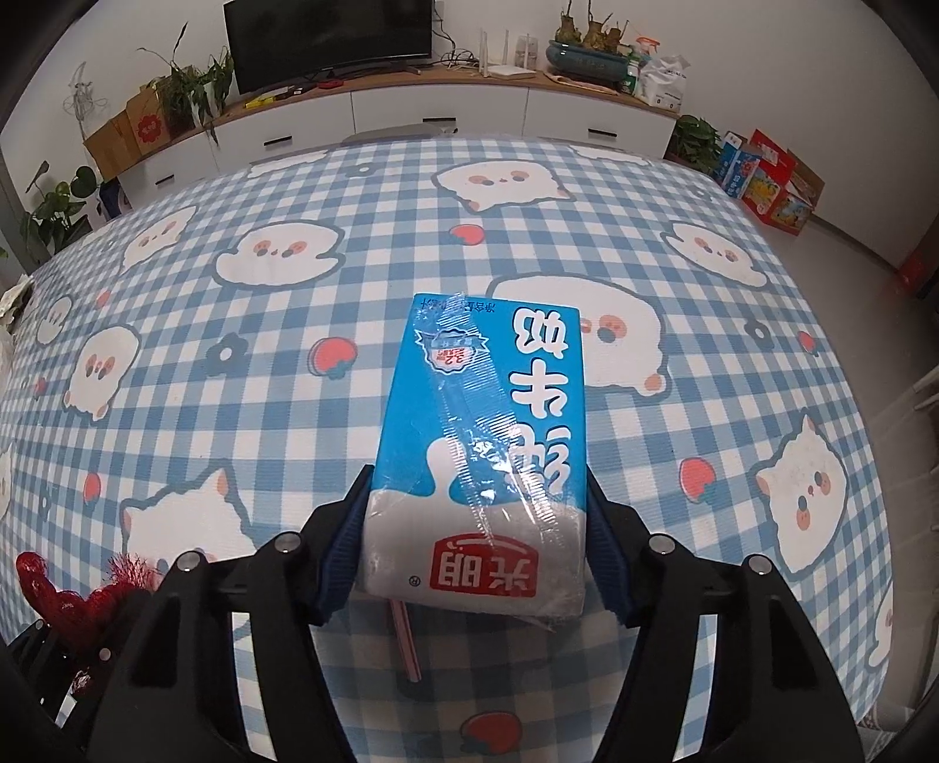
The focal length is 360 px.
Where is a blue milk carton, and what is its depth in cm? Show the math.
Pixel: (477, 502)
Edges: (380, 445), (585, 464)
Apparent span = √((585 − 380)² + (464 − 445)²) = 206 px
Actual span ≈ 6.2 cm
Depth = focal length × actual span ÷ apparent span = 360 × 6.2 ÷ 206 = 10.8 cm
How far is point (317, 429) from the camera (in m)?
0.151
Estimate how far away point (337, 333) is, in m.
0.177
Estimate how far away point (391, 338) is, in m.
0.177
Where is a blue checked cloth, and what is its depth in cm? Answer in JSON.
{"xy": [242, 382], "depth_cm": 15.9}
